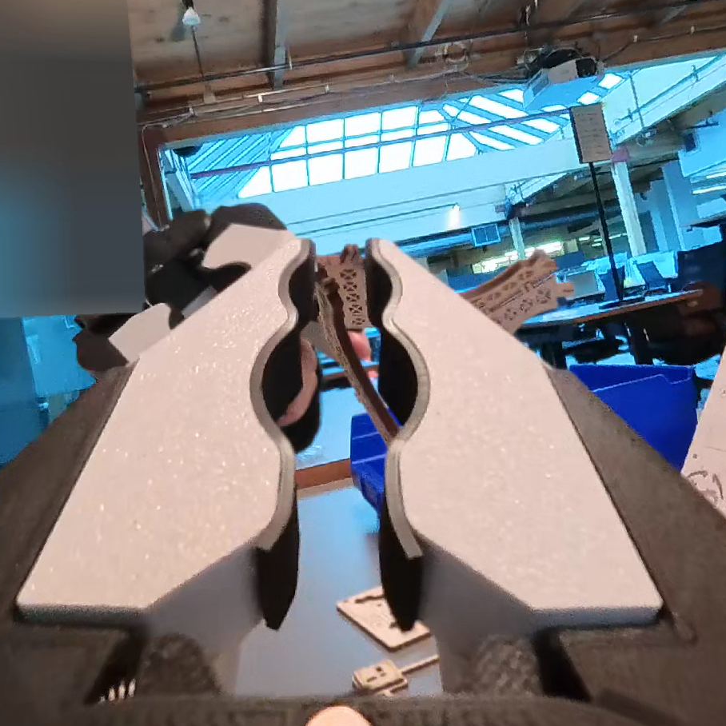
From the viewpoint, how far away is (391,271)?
116 mm

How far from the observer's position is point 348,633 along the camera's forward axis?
445 mm

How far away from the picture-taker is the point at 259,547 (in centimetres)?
7.1

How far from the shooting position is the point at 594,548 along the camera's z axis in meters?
0.072

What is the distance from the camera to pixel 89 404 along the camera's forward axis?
0.285 ft

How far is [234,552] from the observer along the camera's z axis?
0.070m

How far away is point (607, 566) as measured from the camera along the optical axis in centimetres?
7.1
